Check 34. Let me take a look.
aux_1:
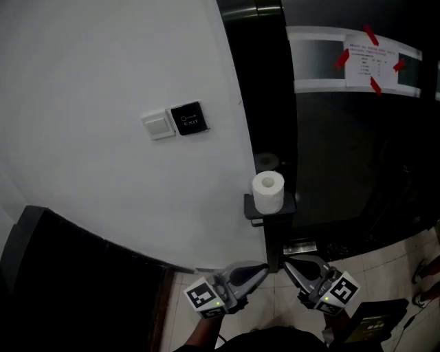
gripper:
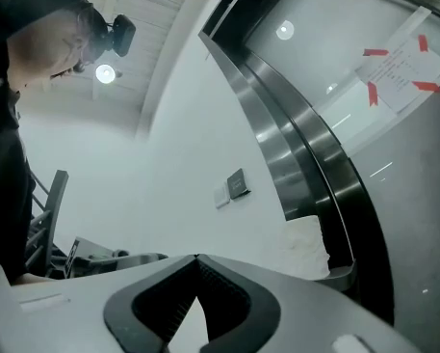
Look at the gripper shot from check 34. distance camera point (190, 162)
Looks like 94.3 cm.
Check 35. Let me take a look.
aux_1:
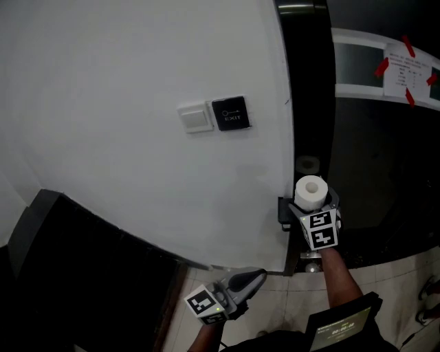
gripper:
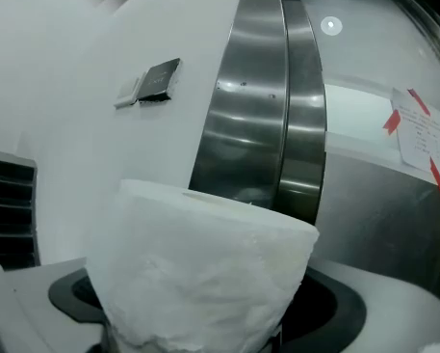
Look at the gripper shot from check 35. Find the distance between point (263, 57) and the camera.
Approximately 13.5 cm.
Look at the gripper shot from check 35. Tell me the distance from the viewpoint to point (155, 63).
About 27.5 cm.
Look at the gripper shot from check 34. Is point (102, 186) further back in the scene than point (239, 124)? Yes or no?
yes
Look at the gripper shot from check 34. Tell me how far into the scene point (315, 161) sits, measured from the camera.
Maybe 48.3 cm.
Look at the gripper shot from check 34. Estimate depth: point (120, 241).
Roughly 246.0 cm.
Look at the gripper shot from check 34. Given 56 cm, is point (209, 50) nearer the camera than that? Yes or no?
no
